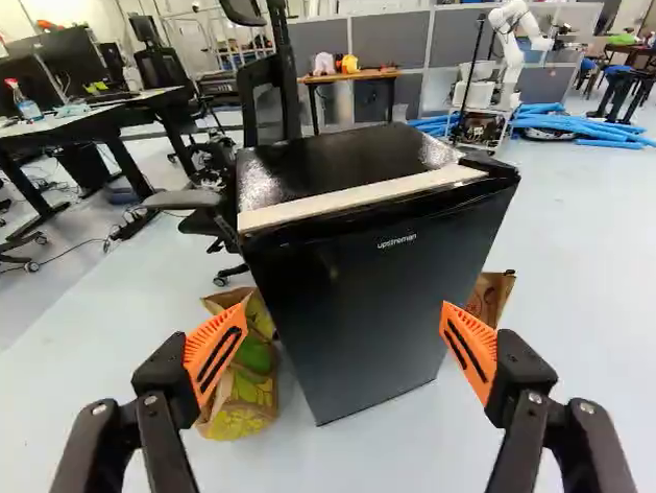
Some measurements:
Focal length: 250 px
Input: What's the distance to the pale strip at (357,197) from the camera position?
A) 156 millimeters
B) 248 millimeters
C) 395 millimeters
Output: C)
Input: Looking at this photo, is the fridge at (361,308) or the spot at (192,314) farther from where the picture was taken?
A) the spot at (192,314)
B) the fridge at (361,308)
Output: A)
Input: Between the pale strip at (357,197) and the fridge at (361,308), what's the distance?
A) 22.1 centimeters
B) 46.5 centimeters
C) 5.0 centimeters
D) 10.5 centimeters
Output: A)
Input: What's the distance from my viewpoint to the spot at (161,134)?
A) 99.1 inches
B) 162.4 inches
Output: B)
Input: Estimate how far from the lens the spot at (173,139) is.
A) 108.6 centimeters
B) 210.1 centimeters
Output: B)
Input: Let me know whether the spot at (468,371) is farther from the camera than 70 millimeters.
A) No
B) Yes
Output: B)
